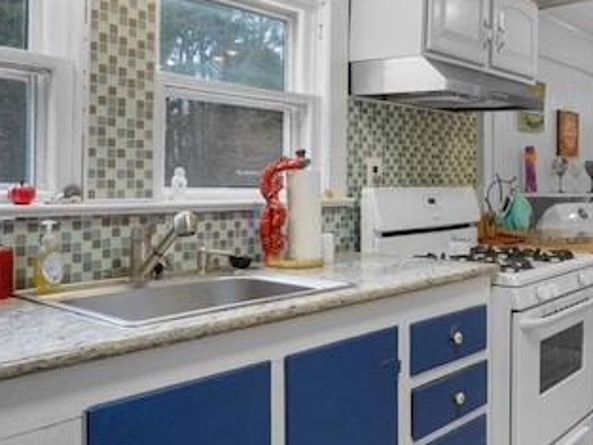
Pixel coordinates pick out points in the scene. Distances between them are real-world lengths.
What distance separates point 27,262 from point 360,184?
1351 millimetres

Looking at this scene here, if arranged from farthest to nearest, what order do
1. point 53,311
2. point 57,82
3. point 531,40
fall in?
point 531,40 → point 57,82 → point 53,311

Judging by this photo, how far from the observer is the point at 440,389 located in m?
1.91

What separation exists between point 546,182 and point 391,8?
215 cm

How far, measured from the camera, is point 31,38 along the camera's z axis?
74.6 inches

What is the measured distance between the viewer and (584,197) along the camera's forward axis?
14.1ft

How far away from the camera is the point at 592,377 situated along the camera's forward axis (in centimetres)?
254

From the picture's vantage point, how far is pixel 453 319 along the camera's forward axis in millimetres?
1940

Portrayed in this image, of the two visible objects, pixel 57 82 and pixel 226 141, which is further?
pixel 226 141

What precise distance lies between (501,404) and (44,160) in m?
1.62

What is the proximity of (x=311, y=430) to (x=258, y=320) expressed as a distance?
33 centimetres

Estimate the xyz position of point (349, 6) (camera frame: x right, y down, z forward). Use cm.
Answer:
(23, -90, 261)

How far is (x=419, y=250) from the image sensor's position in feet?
8.89

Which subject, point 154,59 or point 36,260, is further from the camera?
point 154,59

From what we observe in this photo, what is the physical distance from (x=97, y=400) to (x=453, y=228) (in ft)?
6.56

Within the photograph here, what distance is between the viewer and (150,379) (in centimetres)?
129

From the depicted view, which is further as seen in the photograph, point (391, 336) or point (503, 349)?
point (503, 349)

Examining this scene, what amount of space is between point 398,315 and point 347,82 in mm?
1192

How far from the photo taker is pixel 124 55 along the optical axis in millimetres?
1966

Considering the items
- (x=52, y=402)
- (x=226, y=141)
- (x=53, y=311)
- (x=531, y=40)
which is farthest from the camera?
(x=531, y=40)

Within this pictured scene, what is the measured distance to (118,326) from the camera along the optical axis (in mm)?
1341

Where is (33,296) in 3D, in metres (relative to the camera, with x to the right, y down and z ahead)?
(-0.64, 0.18, 1.70)

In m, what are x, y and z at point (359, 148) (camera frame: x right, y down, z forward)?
(0.27, -0.31, 2.68)
